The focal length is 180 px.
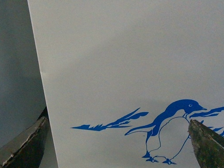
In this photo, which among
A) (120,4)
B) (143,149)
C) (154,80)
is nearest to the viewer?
(120,4)

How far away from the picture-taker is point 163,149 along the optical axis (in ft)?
0.878

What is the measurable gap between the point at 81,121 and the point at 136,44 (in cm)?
13.4

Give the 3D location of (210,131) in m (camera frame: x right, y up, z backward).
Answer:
(0.048, -0.023, -0.088)

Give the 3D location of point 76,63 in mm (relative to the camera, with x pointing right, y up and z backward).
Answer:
(-42, 24, -206)

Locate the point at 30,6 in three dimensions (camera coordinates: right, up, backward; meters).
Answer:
(-0.082, 0.078, -0.176)

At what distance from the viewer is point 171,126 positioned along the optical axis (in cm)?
24.4

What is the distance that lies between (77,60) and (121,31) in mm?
60

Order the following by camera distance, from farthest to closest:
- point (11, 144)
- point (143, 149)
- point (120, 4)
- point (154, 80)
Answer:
point (143, 149) > point (154, 80) > point (120, 4) > point (11, 144)

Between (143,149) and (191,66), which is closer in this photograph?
(191,66)

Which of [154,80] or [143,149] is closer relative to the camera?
[154,80]

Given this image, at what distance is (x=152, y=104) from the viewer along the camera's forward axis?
0.750 ft

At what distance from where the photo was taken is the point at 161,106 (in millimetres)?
229

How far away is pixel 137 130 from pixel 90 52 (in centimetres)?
13.0

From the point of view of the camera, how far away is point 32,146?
0.259ft

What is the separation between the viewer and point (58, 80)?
220 mm

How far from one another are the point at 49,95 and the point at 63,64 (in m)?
0.054

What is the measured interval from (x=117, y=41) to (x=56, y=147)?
0.660ft

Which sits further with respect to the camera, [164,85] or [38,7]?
[164,85]

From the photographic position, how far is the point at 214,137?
3.32 inches

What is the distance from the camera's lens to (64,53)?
7.90 inches

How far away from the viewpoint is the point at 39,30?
0.188m

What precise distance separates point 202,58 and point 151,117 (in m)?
0.094
